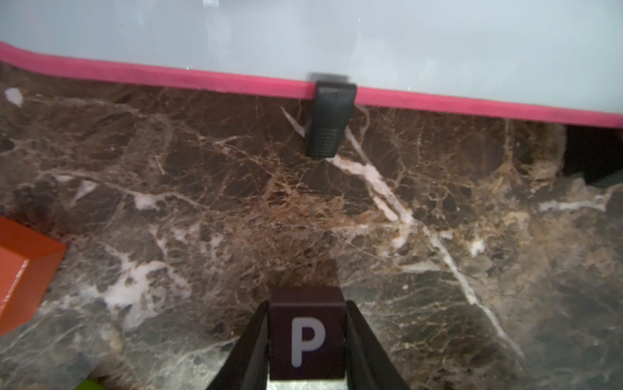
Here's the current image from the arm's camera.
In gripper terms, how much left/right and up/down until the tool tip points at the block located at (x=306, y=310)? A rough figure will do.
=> 0.00 metres left, 0.01 metres up
